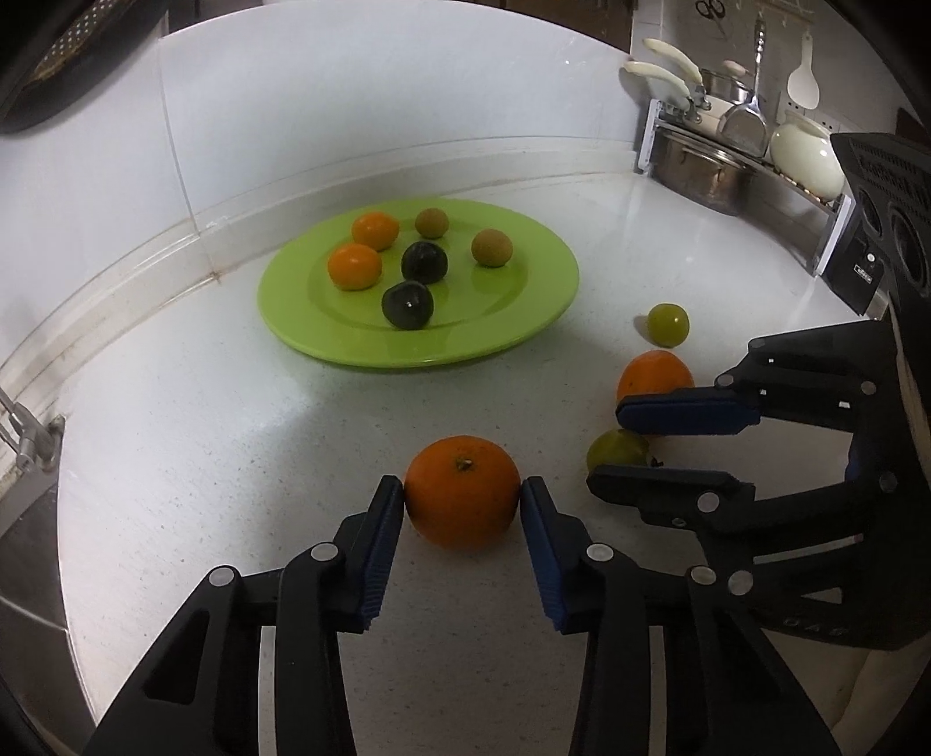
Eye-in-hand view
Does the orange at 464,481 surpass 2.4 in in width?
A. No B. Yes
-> A
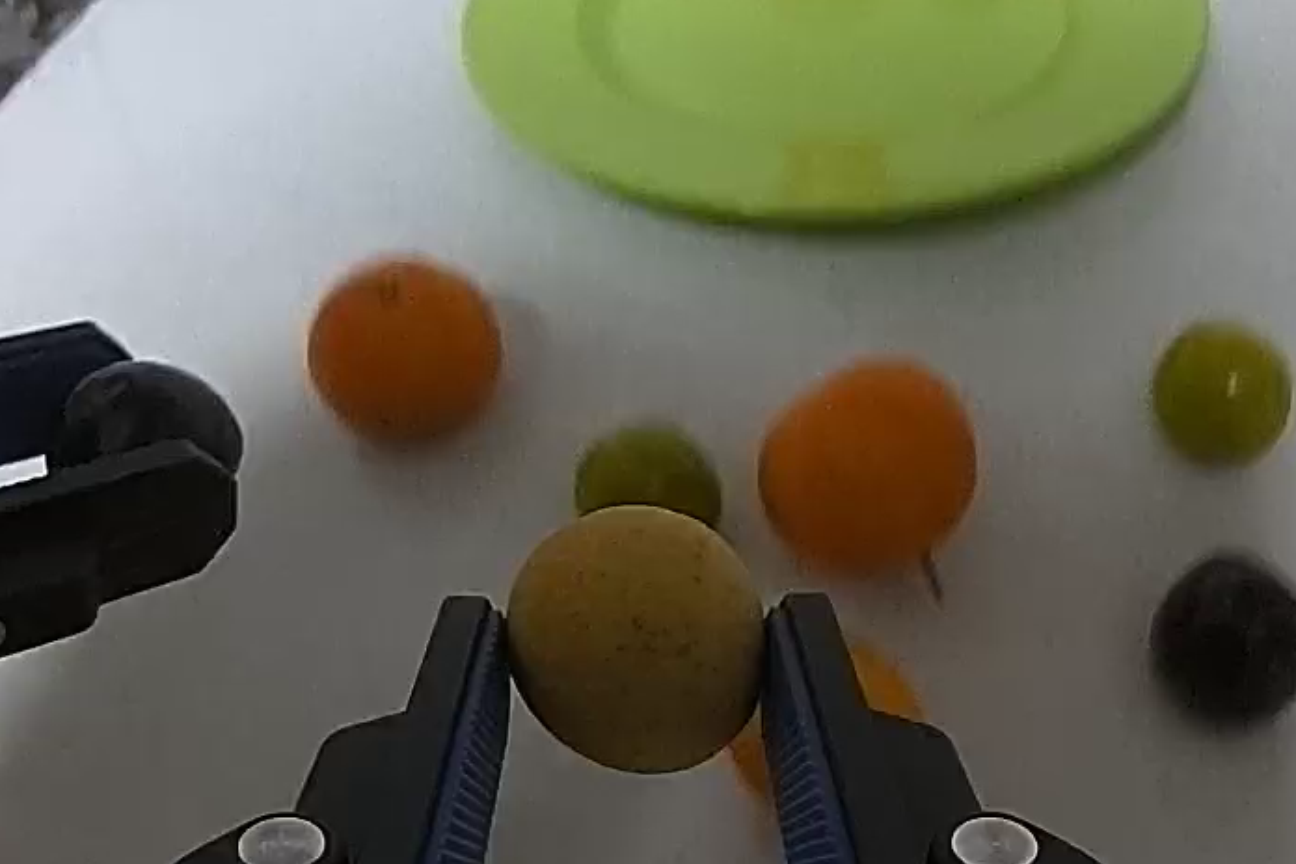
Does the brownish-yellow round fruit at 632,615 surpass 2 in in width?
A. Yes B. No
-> B
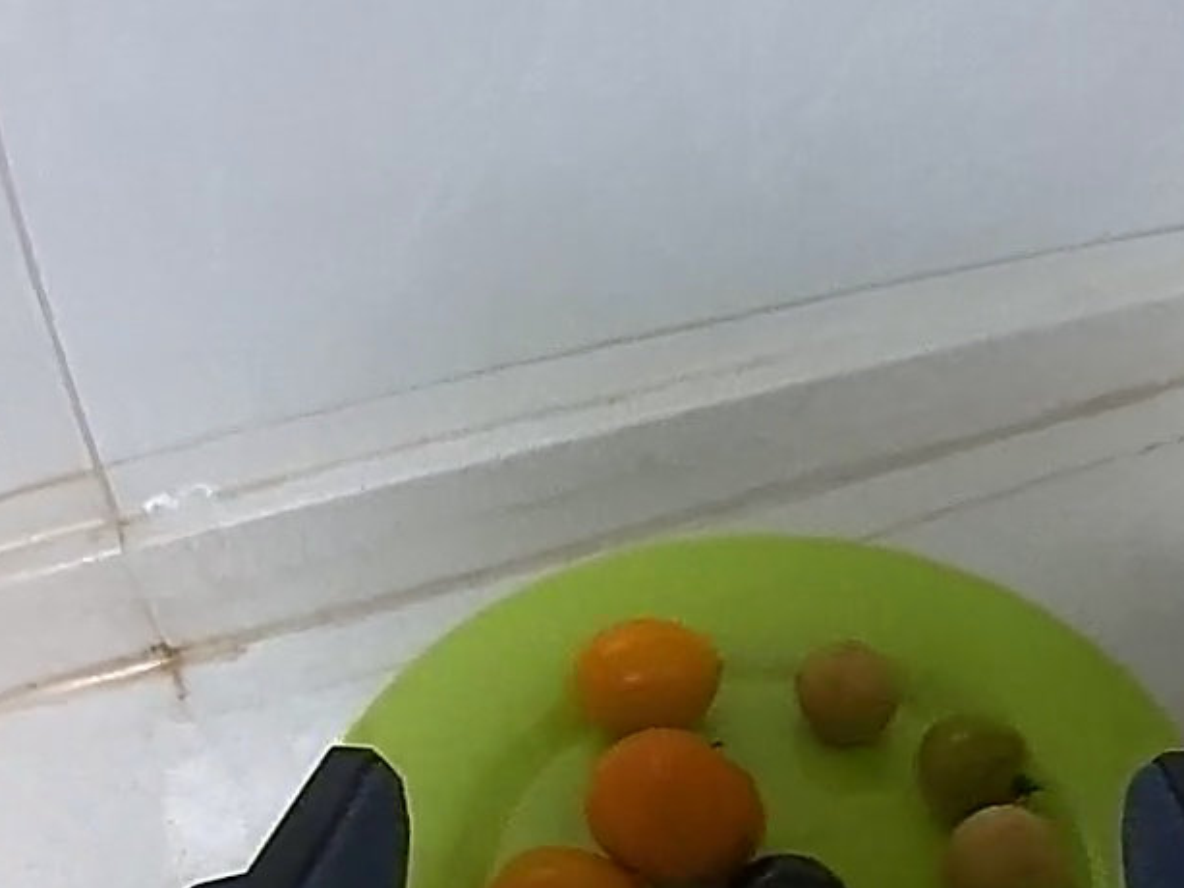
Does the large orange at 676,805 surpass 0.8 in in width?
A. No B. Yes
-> B
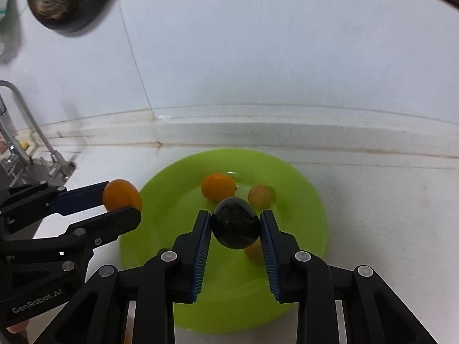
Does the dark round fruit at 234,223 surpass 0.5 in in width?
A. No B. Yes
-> B
